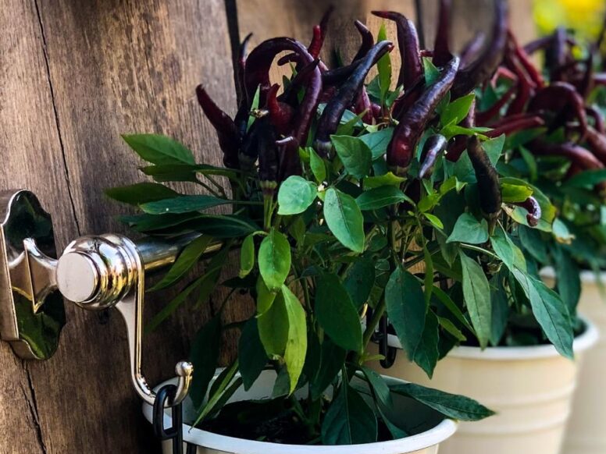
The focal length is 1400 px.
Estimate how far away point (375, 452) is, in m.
0.613
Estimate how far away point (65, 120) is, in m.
0.638
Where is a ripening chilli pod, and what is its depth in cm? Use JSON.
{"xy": [418, 119], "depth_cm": 59.0}
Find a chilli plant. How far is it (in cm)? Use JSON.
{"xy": [341, 235], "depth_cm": 57.4}
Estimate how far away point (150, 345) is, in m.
0.678
